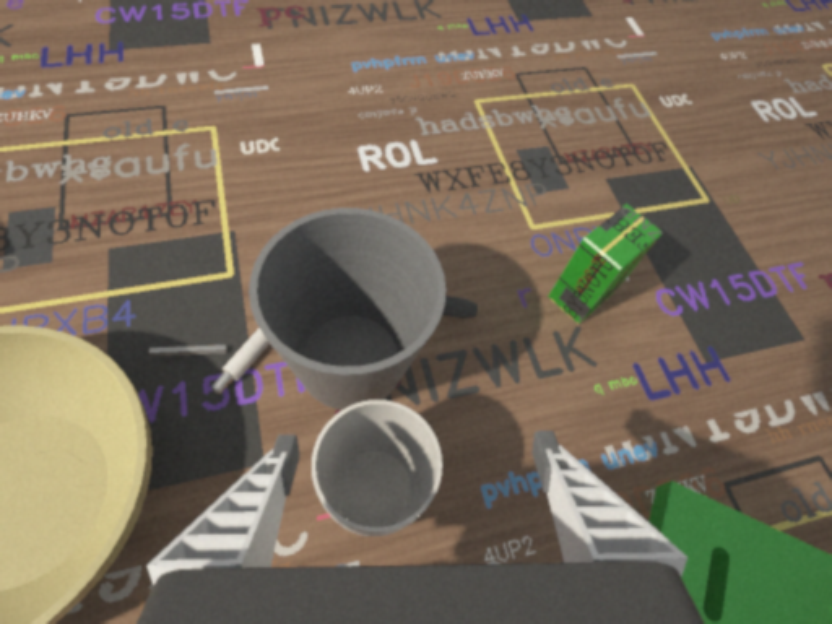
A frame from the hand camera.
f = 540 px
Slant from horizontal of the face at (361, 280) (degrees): 81°
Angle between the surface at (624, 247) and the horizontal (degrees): 0°
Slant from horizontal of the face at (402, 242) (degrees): 80°
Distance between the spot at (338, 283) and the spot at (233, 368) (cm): 6.6 centimetres
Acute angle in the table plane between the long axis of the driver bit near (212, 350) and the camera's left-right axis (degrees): 5°
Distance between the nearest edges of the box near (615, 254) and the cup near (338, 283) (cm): 8.3 centimetres
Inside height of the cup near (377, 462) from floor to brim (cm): 5.2 centimetres
